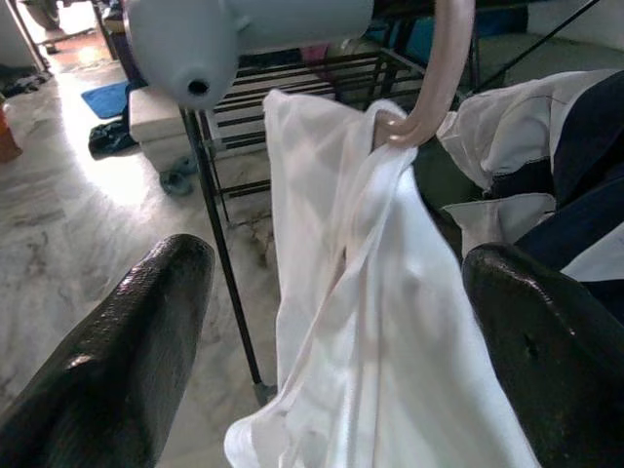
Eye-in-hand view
- extra camera distance pixel [551, 248] compared to pixel [182, 280]: 18 centimetres
- pixel [169, 268] distance to camera: 8 centimetres
- depth reading for pixel [331, 343]: 17 centimetres
- pixel [592, 272] distance from viewpoint: 25 centimetres
- Distance (pixel [552, 320], pixel [592, 272]): 23 centimetres
